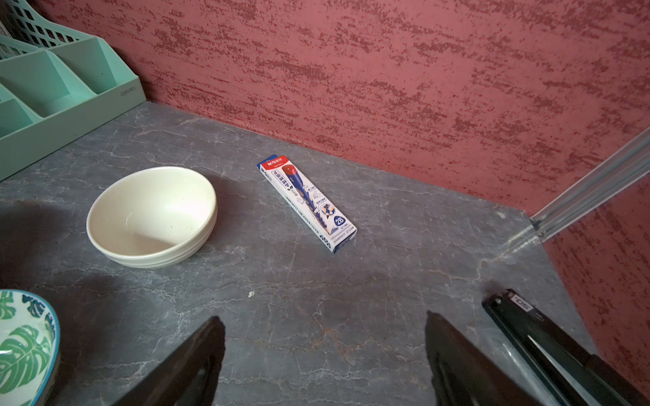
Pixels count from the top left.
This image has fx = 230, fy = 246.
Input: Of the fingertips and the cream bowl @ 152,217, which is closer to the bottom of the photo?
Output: the fingertips
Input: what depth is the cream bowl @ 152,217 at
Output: 11.0 in
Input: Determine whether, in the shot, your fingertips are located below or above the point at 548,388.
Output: above
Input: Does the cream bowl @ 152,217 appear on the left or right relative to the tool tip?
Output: left
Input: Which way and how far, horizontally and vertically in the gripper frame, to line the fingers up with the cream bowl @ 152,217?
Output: 8.2 in to the left and 2.2 in down
